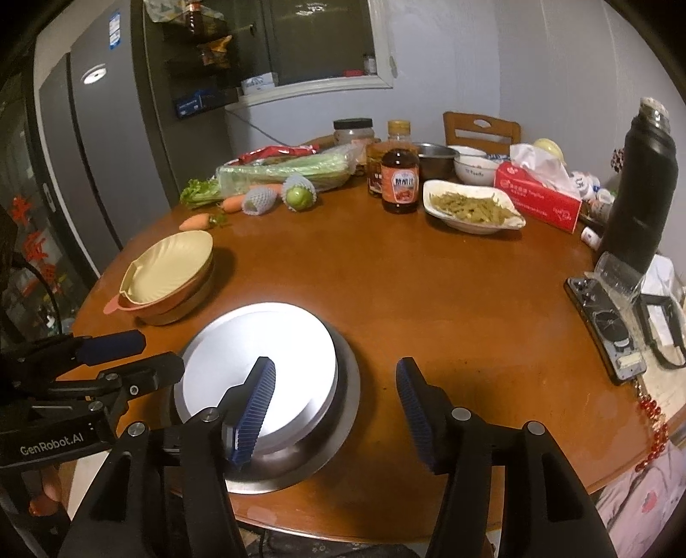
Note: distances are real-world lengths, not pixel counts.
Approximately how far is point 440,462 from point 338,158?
0.50m

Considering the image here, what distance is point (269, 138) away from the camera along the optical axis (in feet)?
4.17

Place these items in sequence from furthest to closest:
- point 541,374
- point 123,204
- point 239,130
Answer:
point 239,130 → point 123,204 → point 541,374

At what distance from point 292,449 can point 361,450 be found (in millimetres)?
59

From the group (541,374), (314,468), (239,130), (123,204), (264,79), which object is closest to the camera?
(314,468)

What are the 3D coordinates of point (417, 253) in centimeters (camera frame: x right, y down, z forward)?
(10.0, -5.0, 32.4)

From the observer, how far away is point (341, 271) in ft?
1.02

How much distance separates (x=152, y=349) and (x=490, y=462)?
318 mm

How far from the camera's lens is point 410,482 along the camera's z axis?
0.14 m

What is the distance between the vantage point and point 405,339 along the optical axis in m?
0.23

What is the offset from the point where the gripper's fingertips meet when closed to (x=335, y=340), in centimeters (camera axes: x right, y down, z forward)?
(-0.3, -0.4, 5.2)

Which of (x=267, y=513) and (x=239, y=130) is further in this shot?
(x=239, y=130)

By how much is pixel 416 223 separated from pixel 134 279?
1.389ft

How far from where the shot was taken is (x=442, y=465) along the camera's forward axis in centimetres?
6.2

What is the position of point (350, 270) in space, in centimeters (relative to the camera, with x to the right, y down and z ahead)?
(1.4, -2.7, 31.1)

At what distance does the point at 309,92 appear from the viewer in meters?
1.09

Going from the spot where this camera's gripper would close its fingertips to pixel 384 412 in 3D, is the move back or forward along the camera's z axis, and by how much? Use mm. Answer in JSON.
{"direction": "forward", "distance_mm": 52}

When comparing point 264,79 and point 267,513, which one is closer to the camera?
point 267,513

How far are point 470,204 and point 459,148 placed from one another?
0.34 meters

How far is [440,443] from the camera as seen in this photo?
0.07m

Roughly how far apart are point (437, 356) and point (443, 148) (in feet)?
1.82

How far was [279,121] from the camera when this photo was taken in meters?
1.20

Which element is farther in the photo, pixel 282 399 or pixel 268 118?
pixel 268 118

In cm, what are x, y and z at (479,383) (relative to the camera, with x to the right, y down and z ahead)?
(11.5, 7.4, 18.5)

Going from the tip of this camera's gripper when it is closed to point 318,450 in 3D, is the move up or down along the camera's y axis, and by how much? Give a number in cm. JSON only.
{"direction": "down", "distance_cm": 4.9}

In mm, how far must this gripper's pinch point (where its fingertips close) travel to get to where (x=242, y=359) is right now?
75

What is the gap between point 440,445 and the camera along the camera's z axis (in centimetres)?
6.5
